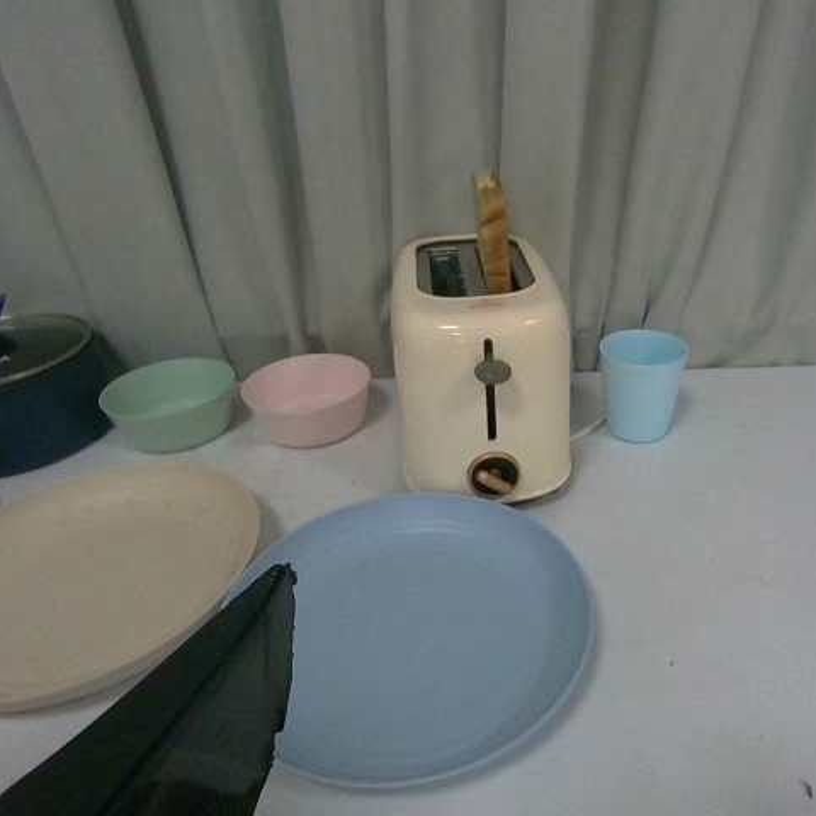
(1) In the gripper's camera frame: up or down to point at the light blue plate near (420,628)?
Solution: Down
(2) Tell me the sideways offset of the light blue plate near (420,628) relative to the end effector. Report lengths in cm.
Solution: Left by 5.2 centimeters
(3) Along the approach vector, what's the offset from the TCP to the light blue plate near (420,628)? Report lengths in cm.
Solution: Approximately 22.8 centimeters
